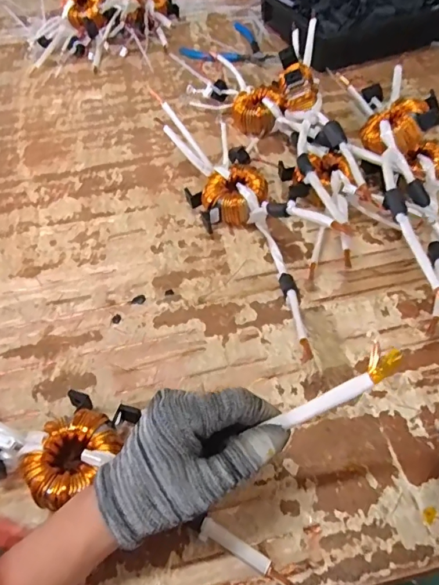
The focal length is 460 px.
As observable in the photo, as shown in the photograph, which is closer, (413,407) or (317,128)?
(413,407)

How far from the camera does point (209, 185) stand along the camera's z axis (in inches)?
20.08

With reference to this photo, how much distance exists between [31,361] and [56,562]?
0.201 meters

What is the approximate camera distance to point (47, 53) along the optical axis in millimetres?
738

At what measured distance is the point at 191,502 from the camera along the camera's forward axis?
0.255 meters

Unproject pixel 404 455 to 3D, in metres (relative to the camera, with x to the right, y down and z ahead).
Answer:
(0.146, 0.128, 0.359)

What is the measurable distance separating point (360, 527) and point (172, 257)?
0.307 m

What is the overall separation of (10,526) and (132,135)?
49.2 centimetres

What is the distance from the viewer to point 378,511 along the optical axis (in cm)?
33.5

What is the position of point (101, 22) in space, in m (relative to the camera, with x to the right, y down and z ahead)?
(-0.189, -0.432, 0.729)

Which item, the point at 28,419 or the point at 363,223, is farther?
the point at 363,223

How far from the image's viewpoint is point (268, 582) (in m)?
0.311

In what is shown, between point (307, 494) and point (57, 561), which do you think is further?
point (307, 494)

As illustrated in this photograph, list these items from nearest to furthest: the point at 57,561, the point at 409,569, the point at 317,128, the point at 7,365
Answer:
the point at 57,561, the point at 409,569, the point at 7,365, the point at 317,128

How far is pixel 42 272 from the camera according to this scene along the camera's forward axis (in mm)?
487

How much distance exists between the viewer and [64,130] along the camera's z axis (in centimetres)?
63.8

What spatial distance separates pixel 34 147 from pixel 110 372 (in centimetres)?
37.1

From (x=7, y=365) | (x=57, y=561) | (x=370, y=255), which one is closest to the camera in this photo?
(x=57, y=561)

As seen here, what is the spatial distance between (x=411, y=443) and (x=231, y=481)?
0.181m

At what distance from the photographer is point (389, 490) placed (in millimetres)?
344

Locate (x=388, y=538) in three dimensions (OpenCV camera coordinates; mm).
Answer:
(120, 175, 325)

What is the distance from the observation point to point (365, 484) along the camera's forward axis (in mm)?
346

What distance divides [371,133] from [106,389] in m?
0.393
